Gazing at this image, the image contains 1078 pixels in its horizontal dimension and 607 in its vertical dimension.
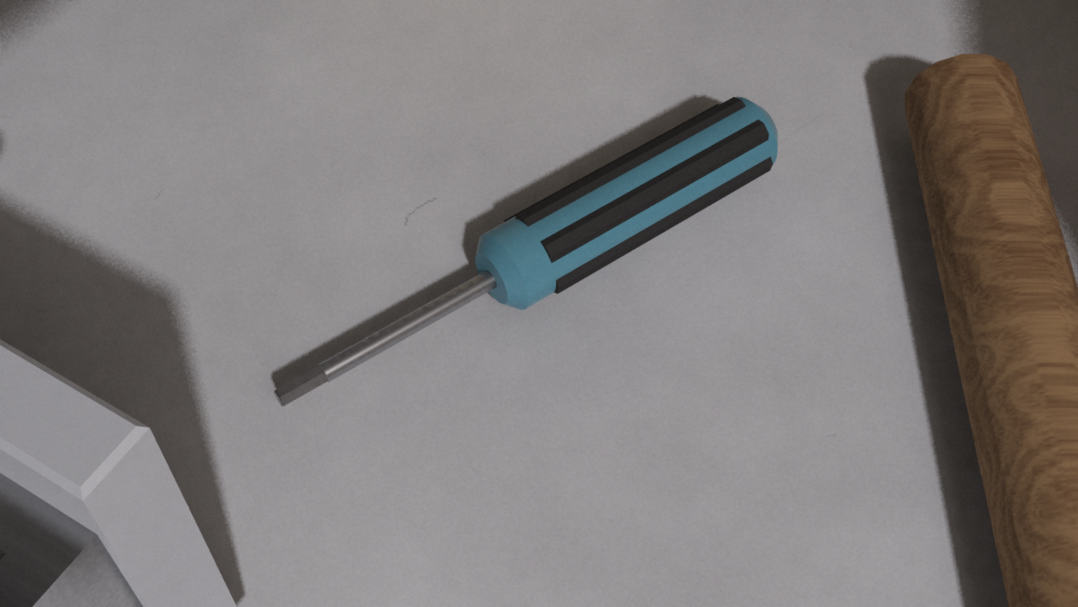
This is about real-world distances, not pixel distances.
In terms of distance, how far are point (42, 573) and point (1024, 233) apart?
7.33 inches

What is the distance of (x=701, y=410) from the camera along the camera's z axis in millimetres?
251

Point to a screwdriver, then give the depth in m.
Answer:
(590,223), 0.256 m

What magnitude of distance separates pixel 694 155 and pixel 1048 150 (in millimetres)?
90

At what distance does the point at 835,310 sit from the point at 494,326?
0.237 ft

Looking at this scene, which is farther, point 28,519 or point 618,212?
point 618,212

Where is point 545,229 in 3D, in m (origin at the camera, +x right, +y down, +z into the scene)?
(0.001, -0.015, 0.254)

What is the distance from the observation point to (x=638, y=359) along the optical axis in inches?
10.15

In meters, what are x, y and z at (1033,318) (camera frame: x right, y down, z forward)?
(0.092, 0.003, 0.233)

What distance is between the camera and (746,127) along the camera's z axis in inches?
10.70

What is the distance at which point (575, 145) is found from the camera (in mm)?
293

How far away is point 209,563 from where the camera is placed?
0.189 meters

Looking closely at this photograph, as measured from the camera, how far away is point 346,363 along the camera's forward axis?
9.60 inches

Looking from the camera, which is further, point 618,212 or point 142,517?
point 618,212

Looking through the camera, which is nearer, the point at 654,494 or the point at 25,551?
the point at 25,551

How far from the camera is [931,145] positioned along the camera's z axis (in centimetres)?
26.8

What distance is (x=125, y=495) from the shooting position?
0.160 m

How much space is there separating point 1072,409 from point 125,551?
16.0 cm
